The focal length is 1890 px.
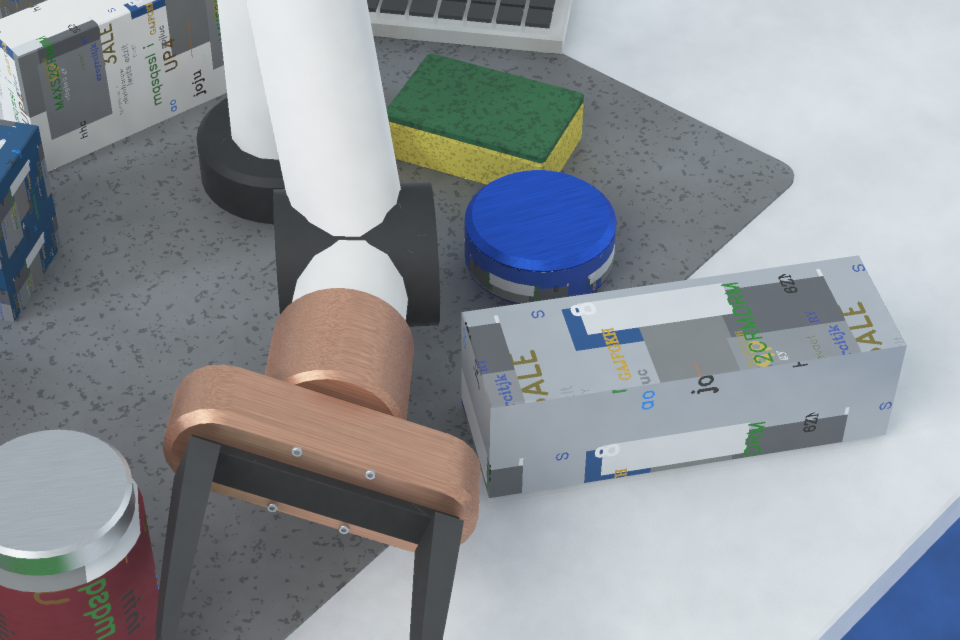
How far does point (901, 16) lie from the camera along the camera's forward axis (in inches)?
49.54

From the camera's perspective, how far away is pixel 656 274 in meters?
1.071

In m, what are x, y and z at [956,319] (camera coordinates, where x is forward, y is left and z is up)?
(1.051, -0.265, 0.000)

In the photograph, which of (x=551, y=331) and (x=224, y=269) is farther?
(x=224, y=269)

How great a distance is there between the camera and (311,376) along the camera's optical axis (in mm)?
854

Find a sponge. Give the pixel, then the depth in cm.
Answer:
(482, 121), 111.5 cm

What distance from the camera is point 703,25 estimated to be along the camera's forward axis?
1249 mm

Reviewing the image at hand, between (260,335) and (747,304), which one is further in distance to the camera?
(260,335)

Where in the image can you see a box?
[677,374]

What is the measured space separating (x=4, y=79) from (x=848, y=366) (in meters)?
0.517

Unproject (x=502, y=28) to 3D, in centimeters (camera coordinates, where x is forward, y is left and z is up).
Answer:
(121.7, -1.4, 18.8)

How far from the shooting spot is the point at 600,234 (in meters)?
1.043

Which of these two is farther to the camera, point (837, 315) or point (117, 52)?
point (117, 52)

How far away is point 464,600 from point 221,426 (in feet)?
0.535

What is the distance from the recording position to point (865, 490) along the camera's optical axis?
0.960m

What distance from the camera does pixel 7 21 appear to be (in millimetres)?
1093

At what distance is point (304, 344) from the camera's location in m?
0.872

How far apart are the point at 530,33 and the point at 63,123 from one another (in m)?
0.303

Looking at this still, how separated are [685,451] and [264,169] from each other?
300 millimetres
